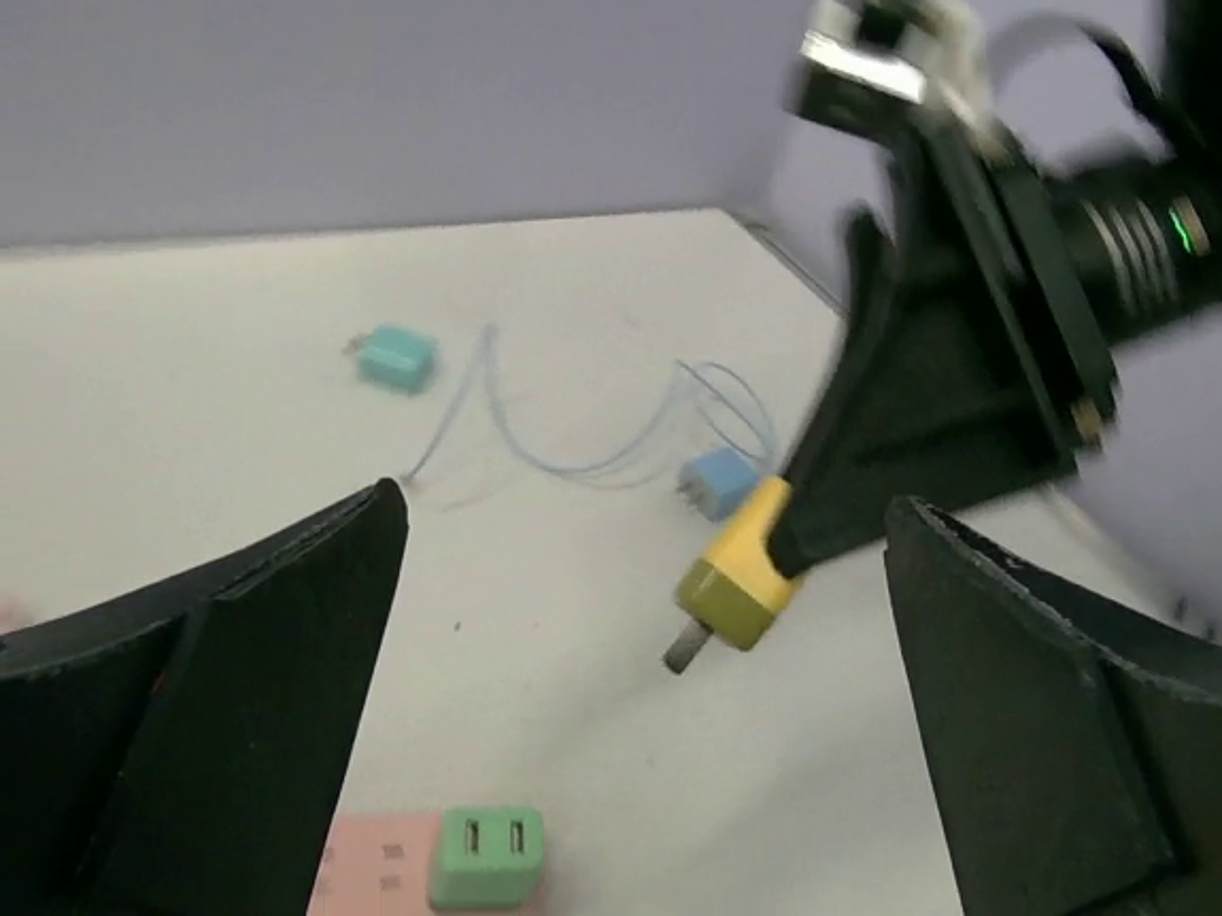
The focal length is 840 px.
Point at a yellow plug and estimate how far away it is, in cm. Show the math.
Pixel: (734, 591)
Edges: (703, 555), (776, 613)
Apparent size = √((776 − 703)² + (613 − 555)²) = 93 px
Actual size ≈ 2.5 cm
Depth = focal length × actual size / apparent size = 840 × 2.5 / 93 = 22.6 cm
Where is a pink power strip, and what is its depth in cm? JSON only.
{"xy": [375, 863], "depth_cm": 35.0}
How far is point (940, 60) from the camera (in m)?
0.247
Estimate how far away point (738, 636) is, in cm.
22.3
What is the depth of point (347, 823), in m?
0.358
